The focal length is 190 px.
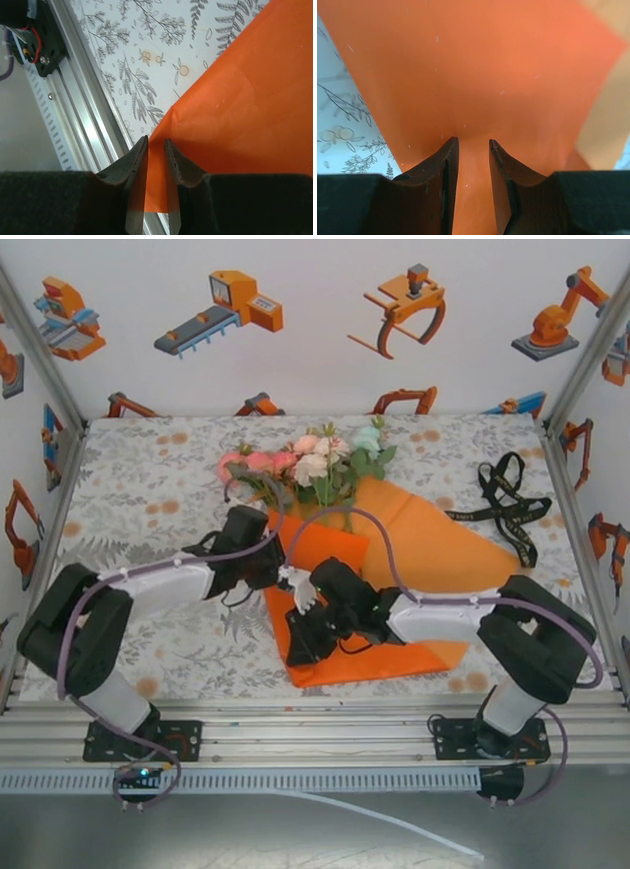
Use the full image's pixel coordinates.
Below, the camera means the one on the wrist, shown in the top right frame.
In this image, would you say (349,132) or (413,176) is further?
(349,132)

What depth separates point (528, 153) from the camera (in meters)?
0.228

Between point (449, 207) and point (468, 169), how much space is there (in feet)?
0.372

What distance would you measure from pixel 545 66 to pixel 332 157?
200 mm

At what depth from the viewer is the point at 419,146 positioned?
169mm

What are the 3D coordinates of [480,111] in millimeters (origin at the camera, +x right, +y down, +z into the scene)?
(8, -7, 185)

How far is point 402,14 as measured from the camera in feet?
0.425

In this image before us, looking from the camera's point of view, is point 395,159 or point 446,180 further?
point 395,159

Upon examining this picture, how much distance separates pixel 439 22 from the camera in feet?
0.465

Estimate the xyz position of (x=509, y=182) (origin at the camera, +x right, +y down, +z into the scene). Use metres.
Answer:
(0.013, 0.022, 0.065)

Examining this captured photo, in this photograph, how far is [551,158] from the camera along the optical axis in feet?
0.808

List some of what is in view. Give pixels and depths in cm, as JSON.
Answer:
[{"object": "paper", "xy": [478, 68], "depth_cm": 16.8}, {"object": "tabletop", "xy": [341, 127], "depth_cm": 13.3}]

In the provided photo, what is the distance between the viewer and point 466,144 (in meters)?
0.192

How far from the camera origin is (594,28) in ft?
0.634

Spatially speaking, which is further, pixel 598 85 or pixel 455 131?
pixel 598 85

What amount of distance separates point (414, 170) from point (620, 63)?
0.869 feet

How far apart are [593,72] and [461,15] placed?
168 millimetres

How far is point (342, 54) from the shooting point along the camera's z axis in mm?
122
